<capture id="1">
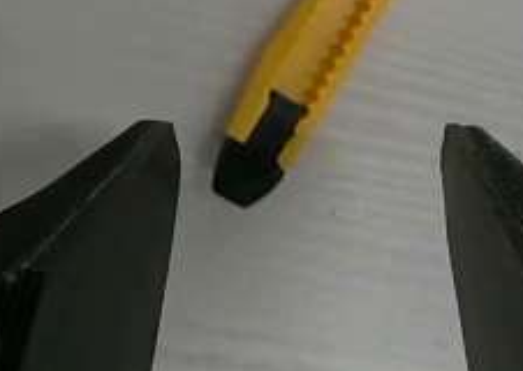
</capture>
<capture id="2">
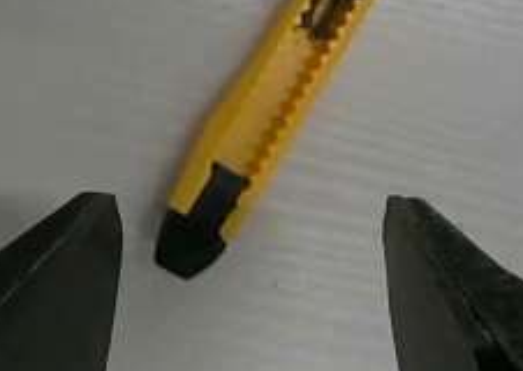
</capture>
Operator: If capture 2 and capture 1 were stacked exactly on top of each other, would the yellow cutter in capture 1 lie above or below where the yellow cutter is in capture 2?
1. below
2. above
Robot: 2
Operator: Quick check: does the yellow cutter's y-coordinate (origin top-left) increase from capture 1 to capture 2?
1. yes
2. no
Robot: 1
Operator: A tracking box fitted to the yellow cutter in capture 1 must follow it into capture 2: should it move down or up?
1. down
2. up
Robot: 1
